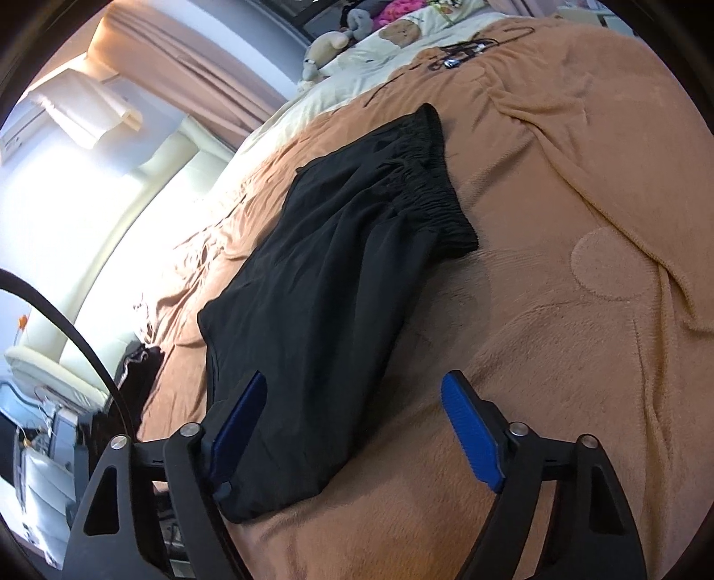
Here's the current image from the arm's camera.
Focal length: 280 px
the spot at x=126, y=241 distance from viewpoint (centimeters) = 99.5
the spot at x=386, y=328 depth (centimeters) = 16.8
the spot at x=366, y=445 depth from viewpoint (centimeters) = 15.7
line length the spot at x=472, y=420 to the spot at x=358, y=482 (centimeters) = 9.9
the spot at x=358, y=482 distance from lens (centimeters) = 14.6
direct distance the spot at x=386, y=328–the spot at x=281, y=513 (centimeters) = 15.5
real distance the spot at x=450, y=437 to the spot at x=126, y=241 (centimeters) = 147.6
